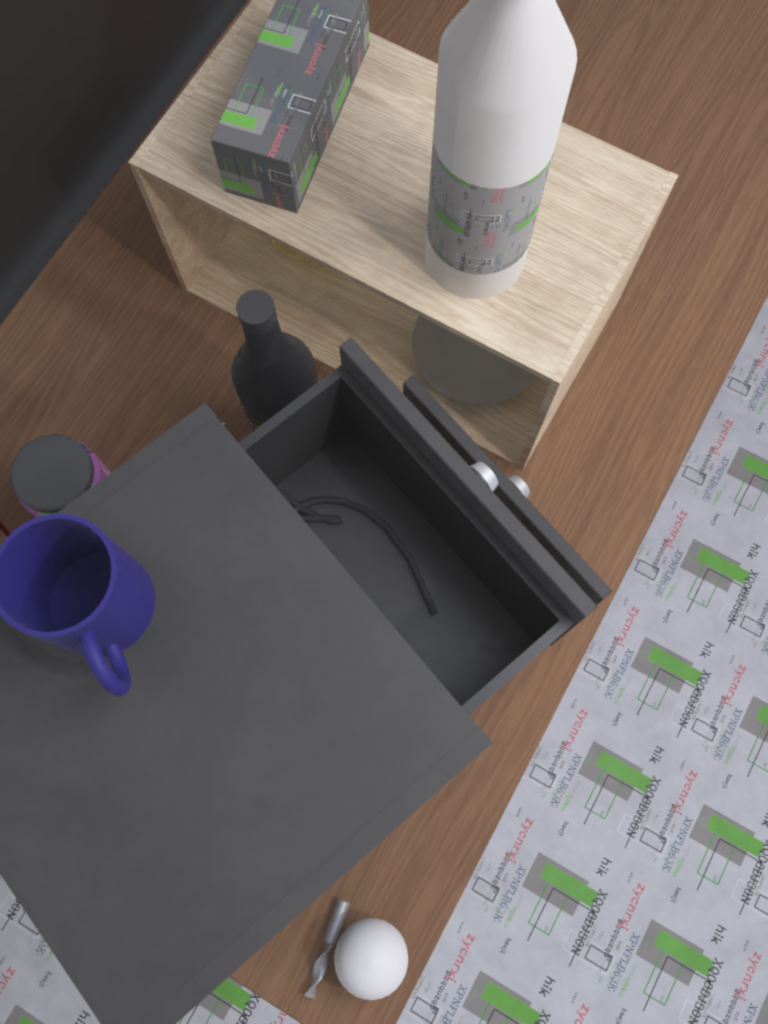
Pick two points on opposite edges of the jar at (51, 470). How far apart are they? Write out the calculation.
Real span ≈ 8.0 cm
Edges: (17, 496), (85, 445)
Apparent span = √((85 - 17)² + (496 - 445)²) = 85 px
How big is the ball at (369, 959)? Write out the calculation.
Real span ≈ 6.5 cm
Edges: (334, 959), (407, 959)
Apparent span = 407 - 334 = 73 px
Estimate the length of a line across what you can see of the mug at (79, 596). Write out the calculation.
Real span ≈ 6.7 cm
Edges: (48, 642), (116, 543)
Apparent span = √((116 - 48)² + (642 - 543)²) = 120 px
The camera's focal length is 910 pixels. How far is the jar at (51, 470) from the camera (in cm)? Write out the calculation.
Distance = focal length · real span / apparent span = 910 · 8.0 / 85 = 85.6 cm
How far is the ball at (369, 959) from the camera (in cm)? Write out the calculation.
Distance = focal length · real span / apparent span = 910 · 6.5 / 73 = 81.0 cm
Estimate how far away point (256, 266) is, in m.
1.055
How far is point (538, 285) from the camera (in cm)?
79.7
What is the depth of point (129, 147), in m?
1.147
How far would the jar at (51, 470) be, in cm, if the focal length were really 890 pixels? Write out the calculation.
Distance = focal length · real span / apparent span = 890 · 8.0 / 85 = 83.8 cm
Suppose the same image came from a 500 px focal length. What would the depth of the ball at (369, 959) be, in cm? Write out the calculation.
Distance = focal length · real span / apparent span = 500 · 6.5 / 73 = 44.5 cm
